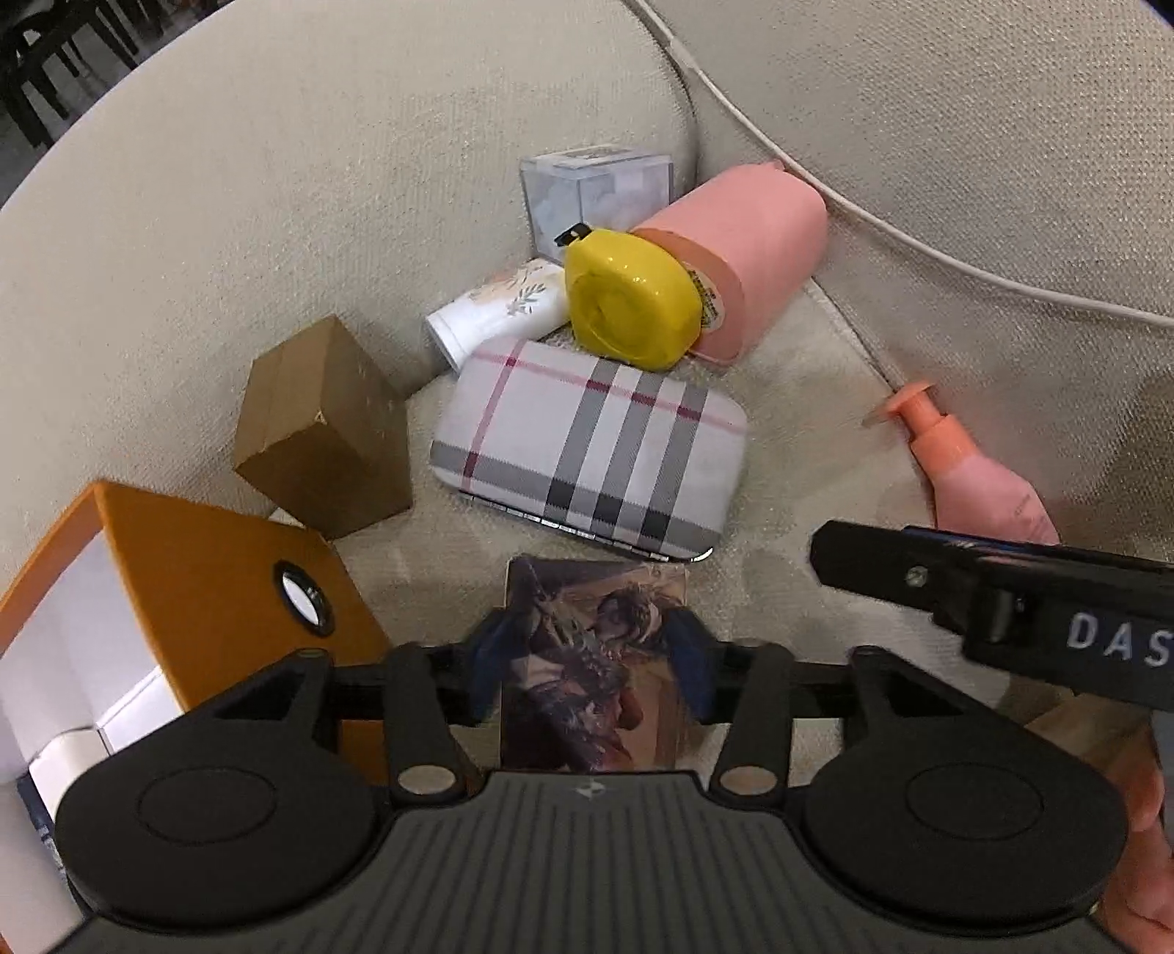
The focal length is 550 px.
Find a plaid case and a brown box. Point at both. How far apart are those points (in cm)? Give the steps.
Plaid case: pixel (593, 445), depth ≈ 17.4 cm
Brown box: pixel (323, 422), depth ≈ 15.6 cm
Difference across the image ≈ 8.4 cm
Depth difference = 17.4 − 15.6 = 1.8 cm
Straight-line distance = √(difference across the image² + depth difference²) = √(8.4² + 1.8²) = 8.6 cm
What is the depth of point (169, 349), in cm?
15.4
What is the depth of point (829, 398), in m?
0.201
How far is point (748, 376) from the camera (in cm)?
20.4
